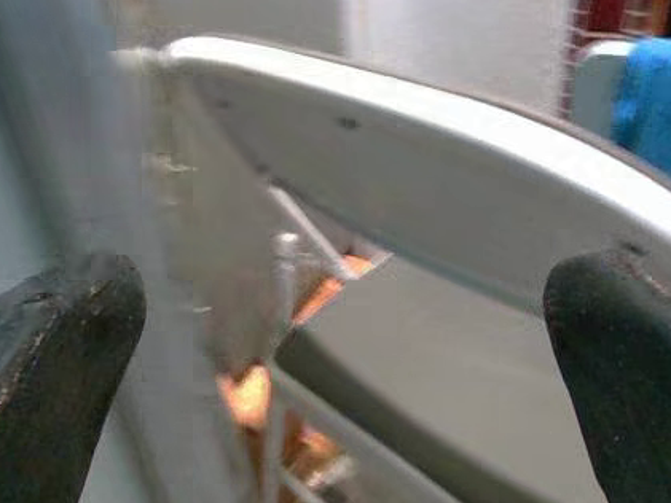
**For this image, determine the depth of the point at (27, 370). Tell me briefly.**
Its depth is about 65 mm.

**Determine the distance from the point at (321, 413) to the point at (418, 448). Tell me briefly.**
Just about 95 mm.

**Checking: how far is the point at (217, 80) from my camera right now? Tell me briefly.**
I'd say 330 mm.

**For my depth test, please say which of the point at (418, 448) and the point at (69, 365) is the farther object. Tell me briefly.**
The point at (418, 448), I'd say.

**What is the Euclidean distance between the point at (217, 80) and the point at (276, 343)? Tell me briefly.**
Straight line: 385 mm.

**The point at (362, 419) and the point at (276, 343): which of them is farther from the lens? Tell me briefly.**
That would be the point at (276, 343).

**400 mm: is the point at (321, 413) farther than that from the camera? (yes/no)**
Yes.

